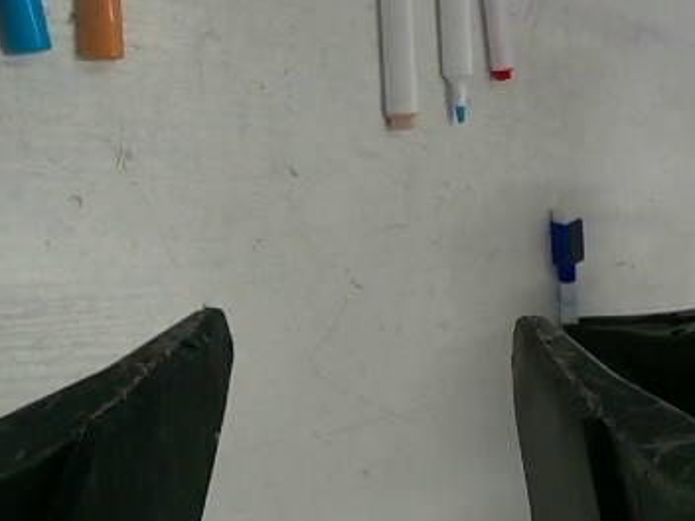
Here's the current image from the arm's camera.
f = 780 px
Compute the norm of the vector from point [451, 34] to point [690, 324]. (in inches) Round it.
7 in.
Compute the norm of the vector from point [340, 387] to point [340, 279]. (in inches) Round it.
2 in.
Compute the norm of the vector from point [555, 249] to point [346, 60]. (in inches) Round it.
6 in.
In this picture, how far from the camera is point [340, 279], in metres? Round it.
0.32 m.
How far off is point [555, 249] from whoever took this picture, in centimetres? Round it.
40 cm.
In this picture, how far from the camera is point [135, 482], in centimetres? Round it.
10 cm.
